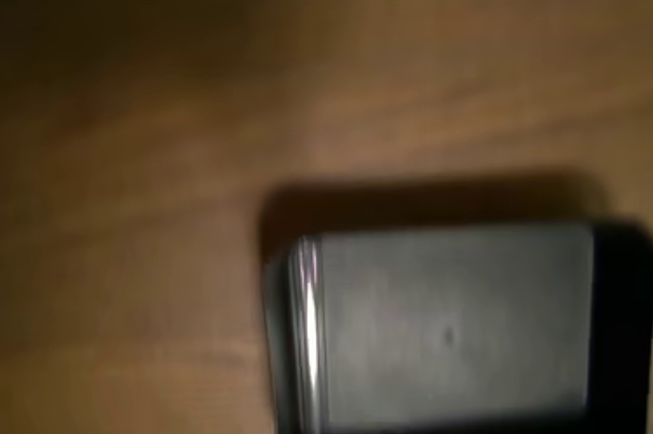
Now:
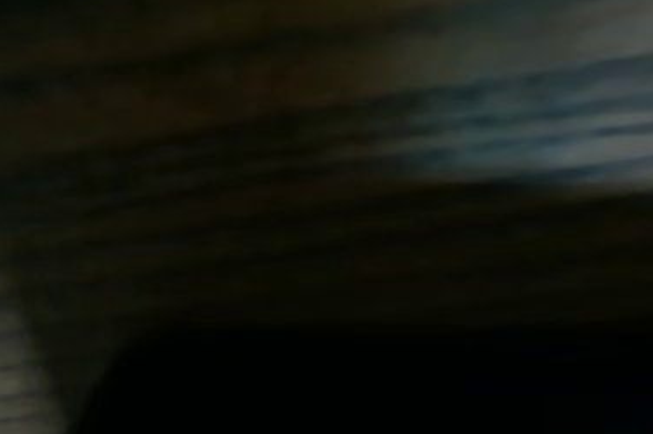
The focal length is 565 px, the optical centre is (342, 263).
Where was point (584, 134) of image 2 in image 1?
[422, 166]
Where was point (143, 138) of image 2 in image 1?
[296, 172]
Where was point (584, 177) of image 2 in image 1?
[426, 180]
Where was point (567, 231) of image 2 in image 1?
[426, 199]
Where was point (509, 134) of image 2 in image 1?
[400, 167]
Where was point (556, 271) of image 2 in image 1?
[427, 214]
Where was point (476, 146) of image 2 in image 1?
[391, 171]
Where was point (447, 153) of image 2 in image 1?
[382, 173]
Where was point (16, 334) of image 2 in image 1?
[247, 246]
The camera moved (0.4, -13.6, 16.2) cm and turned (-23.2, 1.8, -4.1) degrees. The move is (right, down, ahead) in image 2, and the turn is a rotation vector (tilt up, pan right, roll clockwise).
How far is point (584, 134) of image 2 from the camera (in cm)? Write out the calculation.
In image 1: (422, 166)
Lens distortion: small
Corrected for the turn = (422, 166) rotated by (23.2, -1.8, 4.1) degrees = (433, -95)
Disparity in y = -95 - 134 = -229 px
Pixels from centre = -95 - 263 = -358 px
Depth = (focal length * move down - pixels from centre * move ahead) / disparity = (565 * (-13.6) - (-358) * 16.2) / (-229) = (-7684 - (-5799.6)) / (-229) = -1884.4 / (-229) = 8.2 cm
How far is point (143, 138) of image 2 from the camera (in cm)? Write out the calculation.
In image 1: (296, 172)
Lens distortion: small
Corrected for the turn = (296, 172) rotated by (23.2, -1.8, 4.1) degrees = (285, -100)
Disparity in y = -100 - 138 = -238 px
Pixels from centre = -100 - 263 = -363 px
Depth = (focal length * move down - pixels from centre * move ahead) / disparity = (565 * (-13.6) - (-363) * 16.2) / (-238) = (-7684 - (-5880.6)) / (-238) = -1803.4 / (-238) = 7.6 cm
